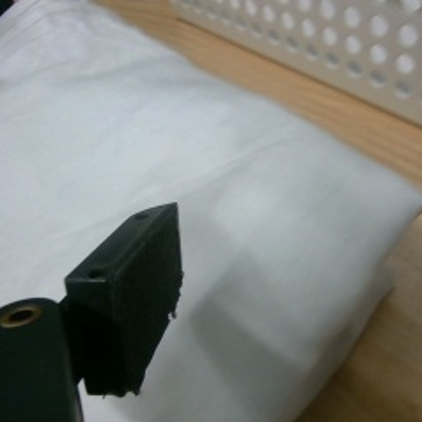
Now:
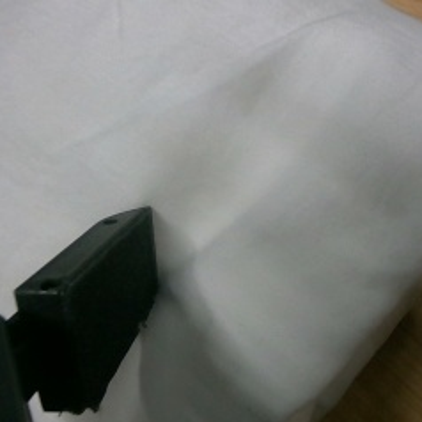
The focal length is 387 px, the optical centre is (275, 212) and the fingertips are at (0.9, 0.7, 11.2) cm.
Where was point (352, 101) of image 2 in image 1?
[290, 205]
